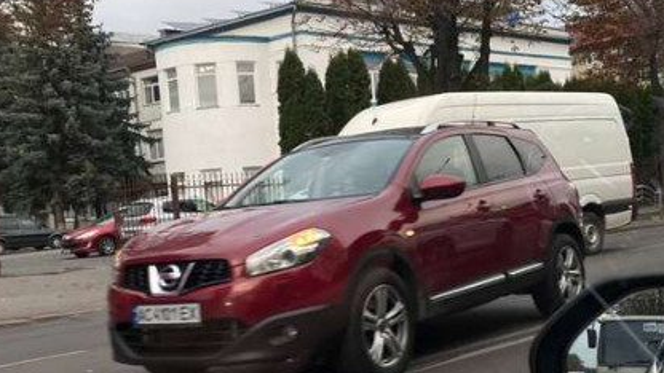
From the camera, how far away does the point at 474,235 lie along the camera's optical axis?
7.09 metres

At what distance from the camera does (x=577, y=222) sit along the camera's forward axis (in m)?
8.43

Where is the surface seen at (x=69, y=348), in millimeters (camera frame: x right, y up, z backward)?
(-2568, -1589, -9454)

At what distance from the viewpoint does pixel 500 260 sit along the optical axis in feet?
24.2

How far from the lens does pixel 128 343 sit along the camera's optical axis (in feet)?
19.9

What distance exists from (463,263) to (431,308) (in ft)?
1.72

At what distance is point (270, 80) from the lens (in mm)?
41492

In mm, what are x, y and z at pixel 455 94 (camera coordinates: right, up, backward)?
(1970, 1459, -15170)

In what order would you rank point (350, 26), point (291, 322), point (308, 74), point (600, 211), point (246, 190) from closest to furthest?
point (291, 322), point (246, 190), point (600, 211), point (350, 26), point (308, 74)

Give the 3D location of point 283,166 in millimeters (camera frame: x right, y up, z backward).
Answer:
(-376, 154, -7463)

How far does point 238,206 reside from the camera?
23.1 feet

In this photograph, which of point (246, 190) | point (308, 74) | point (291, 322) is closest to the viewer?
point (291, 322)

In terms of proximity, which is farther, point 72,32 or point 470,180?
point 72,32

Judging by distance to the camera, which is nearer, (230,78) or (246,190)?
(246,190)

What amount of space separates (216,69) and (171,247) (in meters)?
35.8

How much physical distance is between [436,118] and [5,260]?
1978 centimetres

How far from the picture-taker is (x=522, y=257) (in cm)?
765

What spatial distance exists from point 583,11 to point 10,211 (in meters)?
28.5

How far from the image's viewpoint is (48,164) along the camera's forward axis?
140 ft

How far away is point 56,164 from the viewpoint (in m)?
42.9

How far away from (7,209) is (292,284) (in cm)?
4179

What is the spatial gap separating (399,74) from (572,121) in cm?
2158

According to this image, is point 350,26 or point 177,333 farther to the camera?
point 350,26
